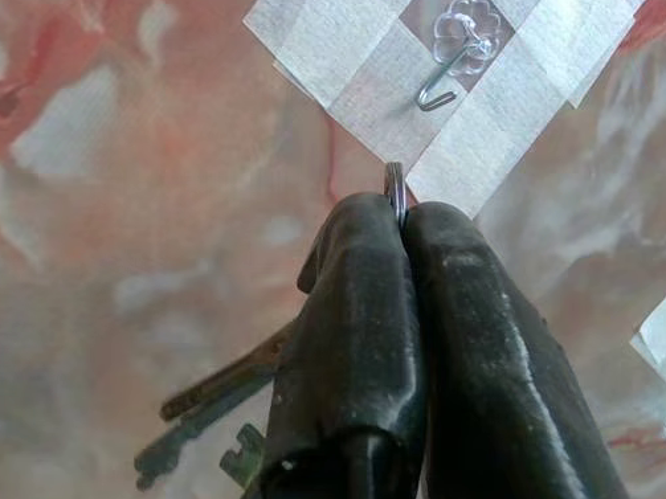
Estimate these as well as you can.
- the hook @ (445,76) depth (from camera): 16.6cm
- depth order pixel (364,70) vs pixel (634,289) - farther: pixel (634,289)
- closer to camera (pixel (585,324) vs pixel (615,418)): pixel (585,324)
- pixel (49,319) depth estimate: 15.8cm
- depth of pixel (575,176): 20.3cm
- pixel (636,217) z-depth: 22.6cm
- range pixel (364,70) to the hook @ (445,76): 2.7cm
